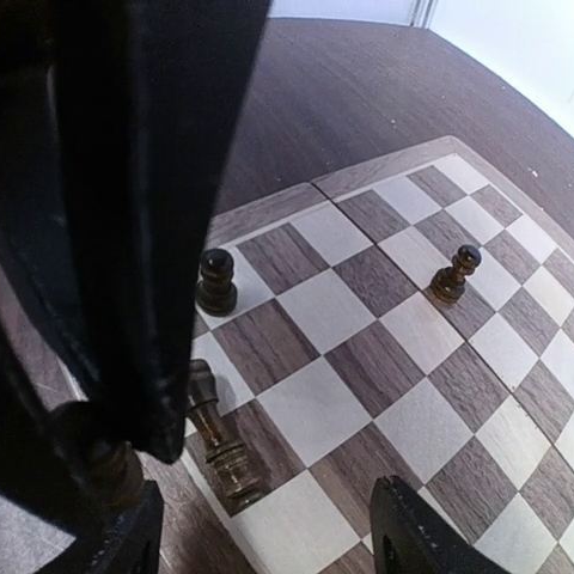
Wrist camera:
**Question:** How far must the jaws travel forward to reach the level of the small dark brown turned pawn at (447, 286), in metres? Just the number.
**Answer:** 0.088

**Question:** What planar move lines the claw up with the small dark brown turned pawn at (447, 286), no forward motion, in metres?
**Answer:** right 0.080, then up 0.020

